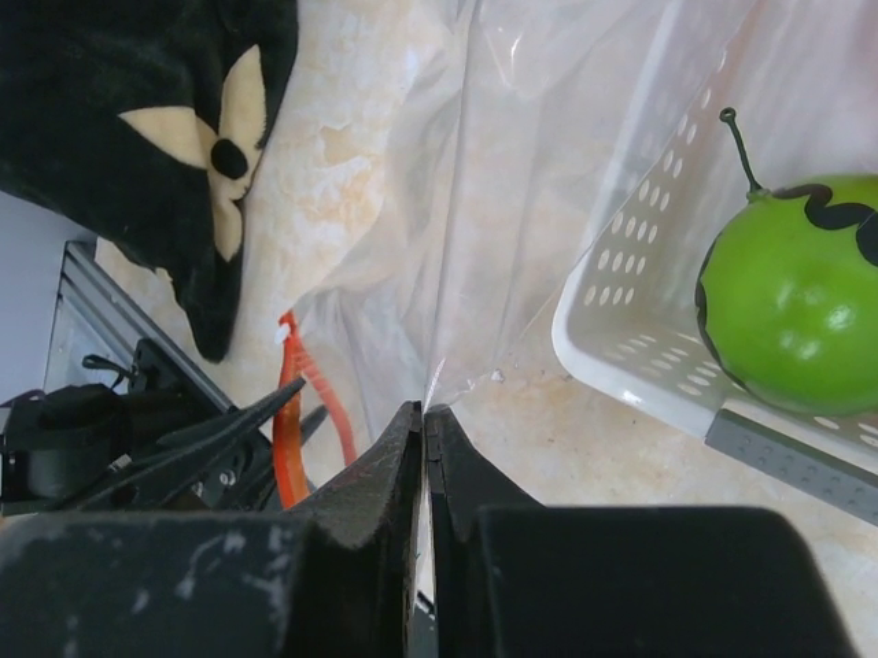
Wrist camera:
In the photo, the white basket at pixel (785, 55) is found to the right of the gripper.
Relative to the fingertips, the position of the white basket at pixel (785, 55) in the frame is higher.
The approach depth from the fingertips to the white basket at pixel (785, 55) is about 15.4 cm.
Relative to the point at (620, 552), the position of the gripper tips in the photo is higher.
